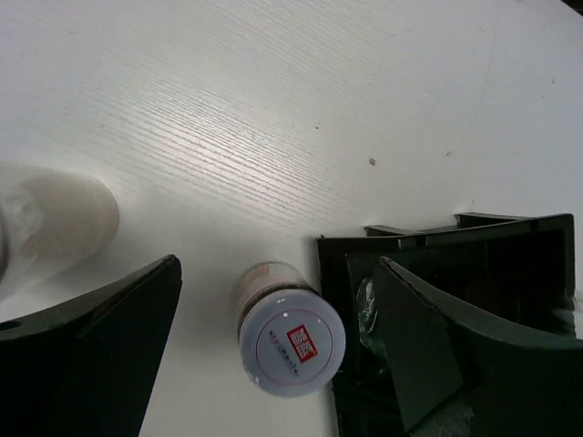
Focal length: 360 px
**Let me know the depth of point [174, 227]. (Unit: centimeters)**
27.0 cm.

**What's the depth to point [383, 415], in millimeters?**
250 mm.

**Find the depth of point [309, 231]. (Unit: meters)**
0.292 m.

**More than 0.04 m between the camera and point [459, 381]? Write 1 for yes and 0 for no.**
1

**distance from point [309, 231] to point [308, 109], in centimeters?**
9.7 cm.

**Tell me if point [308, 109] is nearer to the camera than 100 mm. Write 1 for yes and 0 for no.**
0

